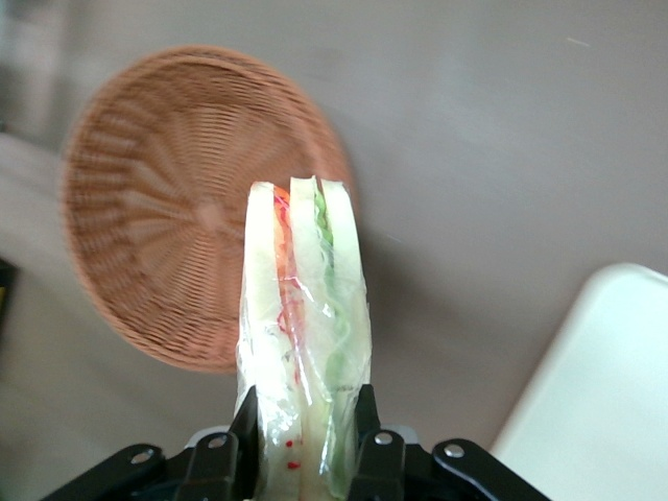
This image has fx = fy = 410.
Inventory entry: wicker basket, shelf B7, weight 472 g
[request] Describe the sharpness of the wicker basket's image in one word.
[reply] Blurry
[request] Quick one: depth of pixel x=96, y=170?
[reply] 15.8 in
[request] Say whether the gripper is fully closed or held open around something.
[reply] held open around something
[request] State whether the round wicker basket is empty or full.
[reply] empty
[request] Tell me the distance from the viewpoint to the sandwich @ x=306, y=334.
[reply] 5.8 in
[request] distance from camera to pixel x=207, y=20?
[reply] 15.6 in
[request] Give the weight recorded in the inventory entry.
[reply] 472 g
